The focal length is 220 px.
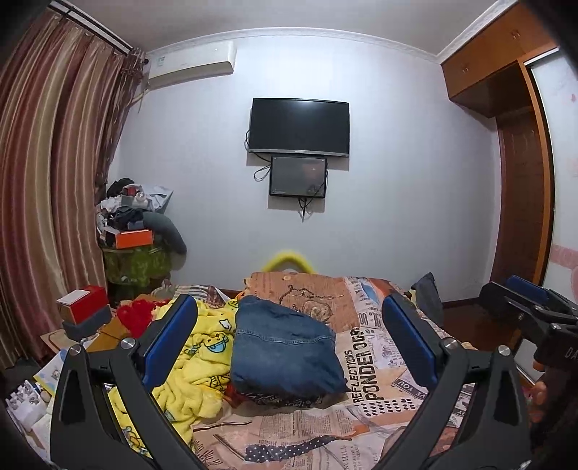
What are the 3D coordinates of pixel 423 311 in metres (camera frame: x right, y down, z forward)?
(1.056, 0.609, 1.436)

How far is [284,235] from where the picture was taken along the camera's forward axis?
5.433 feet

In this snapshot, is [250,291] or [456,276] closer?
[250,291]

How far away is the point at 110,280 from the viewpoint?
1225mm

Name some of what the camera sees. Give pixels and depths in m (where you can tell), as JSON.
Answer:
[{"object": "bed", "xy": [376, 365], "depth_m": 0.460}, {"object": "piled green stand", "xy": [139, 260], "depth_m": 1.247}, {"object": "rumpled yellow cartoon-print garment", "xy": [197, 365], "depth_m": 0.434}, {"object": "wooden wardrobe", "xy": [520, 203]}, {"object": "TV", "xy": [300, 127], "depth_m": 1.458}]

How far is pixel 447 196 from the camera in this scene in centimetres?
156.9

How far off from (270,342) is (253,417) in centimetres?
18.2

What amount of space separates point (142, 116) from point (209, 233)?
132.5cm

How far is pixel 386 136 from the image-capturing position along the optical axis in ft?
4.965

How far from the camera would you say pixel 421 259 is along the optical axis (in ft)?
5.436

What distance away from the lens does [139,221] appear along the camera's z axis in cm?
123.7

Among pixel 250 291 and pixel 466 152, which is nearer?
pixel 250 291

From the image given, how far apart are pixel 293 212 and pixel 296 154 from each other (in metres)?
0.422

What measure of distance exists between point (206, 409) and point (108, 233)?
1.421 m

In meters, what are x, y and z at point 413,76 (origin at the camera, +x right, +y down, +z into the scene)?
(1.130, -1.434, 1.411)

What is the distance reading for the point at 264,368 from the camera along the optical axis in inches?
14.09

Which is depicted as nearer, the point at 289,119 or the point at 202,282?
the point at 289,119

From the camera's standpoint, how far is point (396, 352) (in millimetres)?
496
